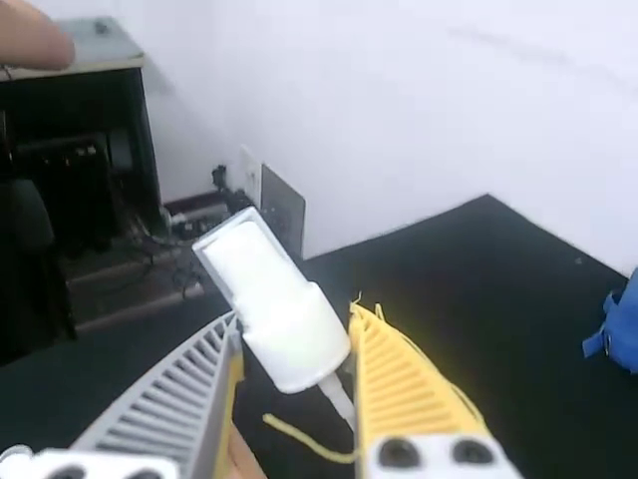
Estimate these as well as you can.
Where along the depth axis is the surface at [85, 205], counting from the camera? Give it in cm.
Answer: Around 154.8 centimetres
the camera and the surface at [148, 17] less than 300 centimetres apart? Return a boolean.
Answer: True
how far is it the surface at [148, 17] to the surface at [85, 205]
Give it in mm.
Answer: Around 642 millimetres
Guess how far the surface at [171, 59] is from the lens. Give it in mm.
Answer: Around 1456 millimetres
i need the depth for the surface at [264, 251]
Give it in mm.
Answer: Around 123 millimetres
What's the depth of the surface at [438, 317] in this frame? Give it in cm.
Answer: Around 54.5 centimetres
